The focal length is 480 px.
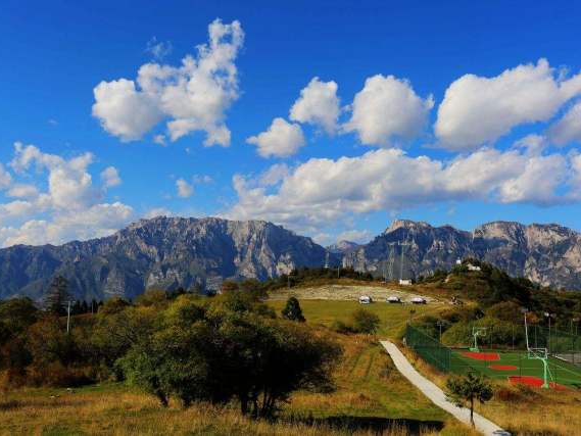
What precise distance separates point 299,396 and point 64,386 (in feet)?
102

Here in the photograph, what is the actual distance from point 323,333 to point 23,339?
43.5m

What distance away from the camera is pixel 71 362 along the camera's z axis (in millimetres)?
64059

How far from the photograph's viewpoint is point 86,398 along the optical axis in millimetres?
40422

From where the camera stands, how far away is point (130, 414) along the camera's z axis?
24.1m

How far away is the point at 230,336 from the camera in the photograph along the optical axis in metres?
24.3

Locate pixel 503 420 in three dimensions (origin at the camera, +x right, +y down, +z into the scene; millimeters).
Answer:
(13029, 12375, 28939)

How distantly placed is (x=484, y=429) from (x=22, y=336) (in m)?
67.6

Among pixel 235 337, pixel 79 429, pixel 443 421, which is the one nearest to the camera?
pixel 79 429

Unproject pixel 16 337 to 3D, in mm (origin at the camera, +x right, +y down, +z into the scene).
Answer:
(-40780, 17915, 73496)

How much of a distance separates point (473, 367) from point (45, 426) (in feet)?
187

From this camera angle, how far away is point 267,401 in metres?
26.7

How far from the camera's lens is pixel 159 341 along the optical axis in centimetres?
2457

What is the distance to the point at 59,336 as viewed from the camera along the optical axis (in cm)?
6638

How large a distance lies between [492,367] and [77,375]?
5548 cm

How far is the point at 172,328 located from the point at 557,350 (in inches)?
2800

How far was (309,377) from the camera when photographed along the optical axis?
86.6 feet

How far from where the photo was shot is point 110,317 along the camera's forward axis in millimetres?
59280

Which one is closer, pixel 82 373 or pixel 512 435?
pixel 512 435

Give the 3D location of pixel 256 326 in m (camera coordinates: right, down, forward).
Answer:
(-1.75, 5.70, 25.31)

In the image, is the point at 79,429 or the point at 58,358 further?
the point at 58,358

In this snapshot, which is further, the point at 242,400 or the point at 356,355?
the point at 356,355

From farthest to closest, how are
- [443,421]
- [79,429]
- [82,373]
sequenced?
[82,373] > [443,421] > [79,429]
